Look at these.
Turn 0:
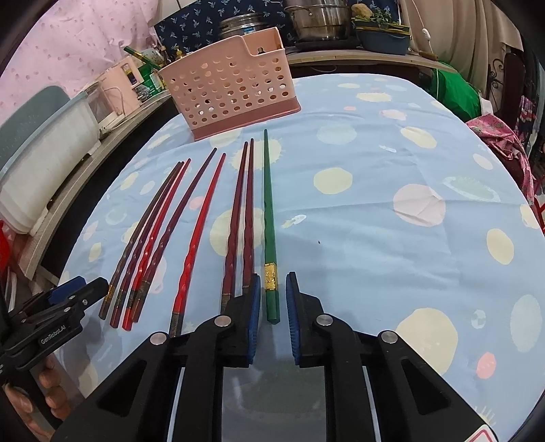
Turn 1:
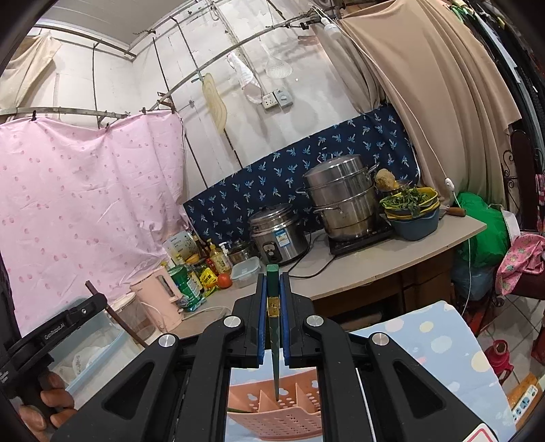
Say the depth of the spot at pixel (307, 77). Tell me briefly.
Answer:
Somewhere near 105.7 centimeters.
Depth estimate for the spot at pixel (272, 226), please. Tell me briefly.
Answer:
Roughly 96.4 centimeters from the viewpoint.
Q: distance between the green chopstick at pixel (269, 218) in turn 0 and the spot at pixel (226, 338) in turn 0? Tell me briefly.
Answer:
Best guess: 11.2 centimeters.
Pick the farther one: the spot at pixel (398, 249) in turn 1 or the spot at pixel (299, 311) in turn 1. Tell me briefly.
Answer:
My answer is the spot at pixel (398, 249) in turn 1.
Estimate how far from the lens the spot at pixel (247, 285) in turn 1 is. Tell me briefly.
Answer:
I'd estimate 94.6 centimeters.
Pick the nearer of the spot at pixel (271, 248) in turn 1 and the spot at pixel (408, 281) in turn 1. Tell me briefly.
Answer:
The spot at pixel (408, 281) in turn 1 is closest.
